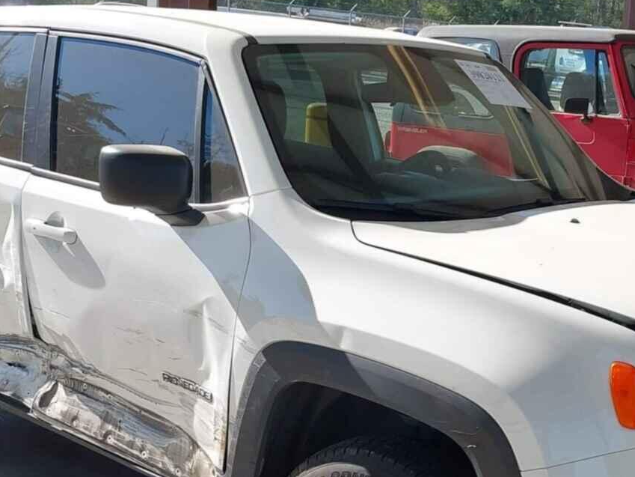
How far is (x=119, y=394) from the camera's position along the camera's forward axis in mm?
3512

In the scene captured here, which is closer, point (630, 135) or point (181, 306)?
point (181, 306)

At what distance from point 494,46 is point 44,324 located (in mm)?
5056

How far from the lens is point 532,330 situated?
2.50 meters

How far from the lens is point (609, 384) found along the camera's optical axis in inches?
94.6

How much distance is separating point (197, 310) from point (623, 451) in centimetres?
132

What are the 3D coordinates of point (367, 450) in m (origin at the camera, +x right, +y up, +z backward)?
(0.13, -0.53, -2.77)

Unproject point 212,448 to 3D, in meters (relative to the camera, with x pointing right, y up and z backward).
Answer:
(-0.30, -0.61, -3.20)

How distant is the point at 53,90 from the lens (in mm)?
3896

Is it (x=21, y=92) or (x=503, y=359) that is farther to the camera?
(x=21, y=92)

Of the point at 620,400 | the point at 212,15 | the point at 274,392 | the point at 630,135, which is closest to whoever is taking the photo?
the point at 620,400

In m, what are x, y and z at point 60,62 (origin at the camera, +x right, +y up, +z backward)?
(-0.90, 0.62, -3.91)

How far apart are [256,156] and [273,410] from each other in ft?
2.42

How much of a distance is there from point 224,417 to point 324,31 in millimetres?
1404

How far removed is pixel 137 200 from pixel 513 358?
1.18 meters

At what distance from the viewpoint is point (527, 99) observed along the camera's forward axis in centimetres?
418

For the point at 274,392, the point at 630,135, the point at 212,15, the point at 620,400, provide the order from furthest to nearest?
1. the point at 630,135
2. the point at 212,15
3. the point at 274,392
4. the point at 620,400

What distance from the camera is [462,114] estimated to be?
3.87 m

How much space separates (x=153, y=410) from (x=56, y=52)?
4.49 ft

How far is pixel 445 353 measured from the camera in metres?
2.58

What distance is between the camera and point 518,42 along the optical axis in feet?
26.1

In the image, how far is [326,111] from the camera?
3.40 meters
